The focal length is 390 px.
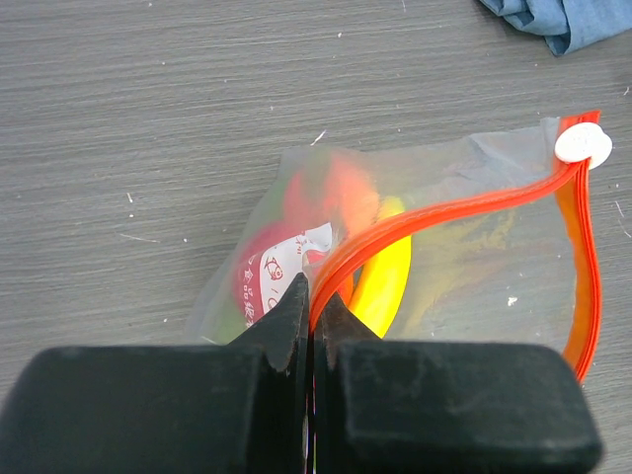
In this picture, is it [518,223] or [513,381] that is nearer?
[513,381]

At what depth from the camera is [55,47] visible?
385mm

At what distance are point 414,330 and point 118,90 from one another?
366 millimetres

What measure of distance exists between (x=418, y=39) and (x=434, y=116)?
0.297ft

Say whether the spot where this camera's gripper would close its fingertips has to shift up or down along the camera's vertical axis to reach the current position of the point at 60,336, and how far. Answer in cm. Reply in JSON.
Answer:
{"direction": "down", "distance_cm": 6.7}

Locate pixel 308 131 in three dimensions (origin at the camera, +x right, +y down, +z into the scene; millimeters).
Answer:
(-7, -105, 382)

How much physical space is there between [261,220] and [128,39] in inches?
9.31

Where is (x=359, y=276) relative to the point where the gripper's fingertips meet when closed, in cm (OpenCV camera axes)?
(3.1, 0.8, 10.5)

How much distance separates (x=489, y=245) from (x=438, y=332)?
0.319ft

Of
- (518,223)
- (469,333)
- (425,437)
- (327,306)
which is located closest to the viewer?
(425,437)

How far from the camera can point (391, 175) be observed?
376mm

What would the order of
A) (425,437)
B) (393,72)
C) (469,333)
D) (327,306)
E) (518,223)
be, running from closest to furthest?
(425,437) < (327,306) < (469,333) < (518,223) < (393,72)

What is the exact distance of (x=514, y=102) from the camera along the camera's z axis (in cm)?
40.3

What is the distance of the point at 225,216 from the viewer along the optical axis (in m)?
0.359

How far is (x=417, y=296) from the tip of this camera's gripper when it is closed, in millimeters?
228

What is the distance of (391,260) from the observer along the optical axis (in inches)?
10.04

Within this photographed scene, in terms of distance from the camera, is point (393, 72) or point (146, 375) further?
point (393, 72)

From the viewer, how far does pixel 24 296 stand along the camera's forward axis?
1.093 ft

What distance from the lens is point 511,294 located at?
14.15 inches

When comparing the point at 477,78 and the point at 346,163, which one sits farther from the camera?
the point at 477,78

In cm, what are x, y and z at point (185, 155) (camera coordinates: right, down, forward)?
(-12.5, -7.9, 36.9)

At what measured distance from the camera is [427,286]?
35.6cm

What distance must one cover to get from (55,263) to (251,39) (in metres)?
0.288

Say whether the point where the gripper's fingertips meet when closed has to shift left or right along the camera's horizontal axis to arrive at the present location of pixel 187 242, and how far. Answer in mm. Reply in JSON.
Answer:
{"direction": "left", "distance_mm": 115}

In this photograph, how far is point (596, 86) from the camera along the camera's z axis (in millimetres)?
413

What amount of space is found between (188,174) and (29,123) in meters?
0.162

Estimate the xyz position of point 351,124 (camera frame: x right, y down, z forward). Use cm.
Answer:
(3.5, -11.3, 38.6)
